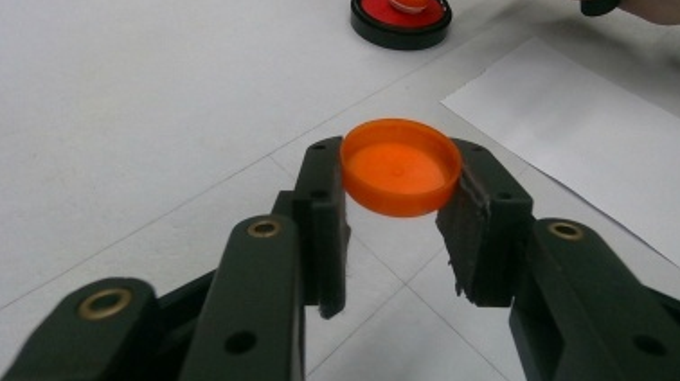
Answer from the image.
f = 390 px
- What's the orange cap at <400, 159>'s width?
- about 3.2 cm
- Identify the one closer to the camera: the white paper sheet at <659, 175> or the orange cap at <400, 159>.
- the orange cap
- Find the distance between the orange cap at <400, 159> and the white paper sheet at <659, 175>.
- about 17.9 cm
